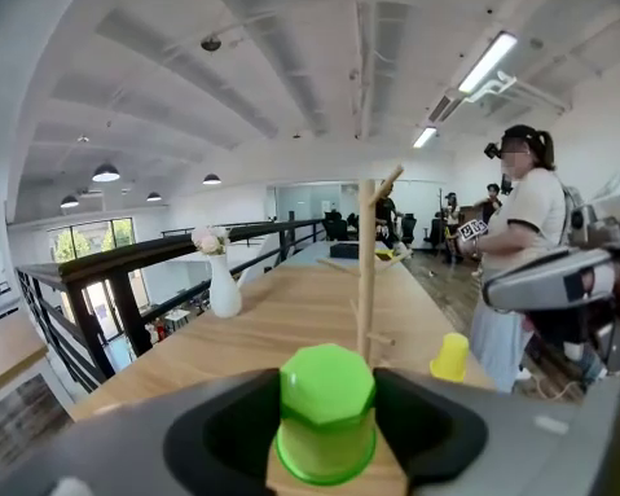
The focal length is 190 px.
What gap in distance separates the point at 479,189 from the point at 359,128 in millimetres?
3372

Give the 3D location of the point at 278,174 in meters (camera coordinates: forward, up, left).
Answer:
(6.273, 2.422, 1.021)

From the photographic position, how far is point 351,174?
225.57 inches

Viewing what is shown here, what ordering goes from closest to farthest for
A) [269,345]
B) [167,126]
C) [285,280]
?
[269,345]
[285,280]
[167,126]

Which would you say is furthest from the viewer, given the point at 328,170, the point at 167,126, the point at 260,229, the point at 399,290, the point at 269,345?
the point at 328,170

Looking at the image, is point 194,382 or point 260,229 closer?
point 194,382

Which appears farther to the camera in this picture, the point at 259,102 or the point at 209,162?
the point at 209,162

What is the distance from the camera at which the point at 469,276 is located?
3.21 metres

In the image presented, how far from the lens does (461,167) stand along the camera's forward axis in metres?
4.42

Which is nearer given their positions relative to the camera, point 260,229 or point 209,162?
point 260,229

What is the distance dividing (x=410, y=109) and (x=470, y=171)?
2.19 meters

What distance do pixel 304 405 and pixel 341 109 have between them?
17.801 feet

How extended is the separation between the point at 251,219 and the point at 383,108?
513.4 cm

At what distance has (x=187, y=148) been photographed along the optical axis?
5.42m

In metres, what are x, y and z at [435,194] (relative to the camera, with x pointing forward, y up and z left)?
(5.109, 1.663, -3.672)

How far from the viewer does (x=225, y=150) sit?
20.782 ft

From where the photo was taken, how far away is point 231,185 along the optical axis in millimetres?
6585

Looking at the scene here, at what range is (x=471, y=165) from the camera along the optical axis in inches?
154.30

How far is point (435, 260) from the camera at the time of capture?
458.3 centimetres

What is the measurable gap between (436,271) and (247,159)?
255.81 inches

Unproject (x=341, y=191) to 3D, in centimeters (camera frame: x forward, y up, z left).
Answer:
(626.2, 187.3, -99.4)

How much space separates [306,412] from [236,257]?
7.43 metres

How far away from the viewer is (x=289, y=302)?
692 mm
